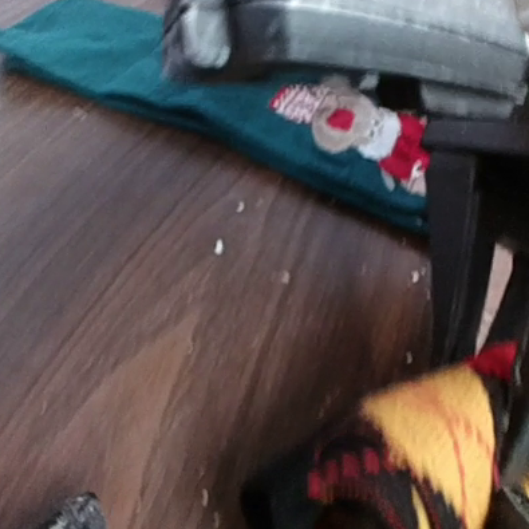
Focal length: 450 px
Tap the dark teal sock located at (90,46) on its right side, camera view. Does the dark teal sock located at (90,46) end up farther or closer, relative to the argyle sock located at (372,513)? farther
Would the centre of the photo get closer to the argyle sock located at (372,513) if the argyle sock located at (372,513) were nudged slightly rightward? no
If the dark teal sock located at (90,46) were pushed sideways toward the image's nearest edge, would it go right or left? left
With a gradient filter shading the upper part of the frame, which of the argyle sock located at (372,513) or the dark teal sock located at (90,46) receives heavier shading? the dark teal sock
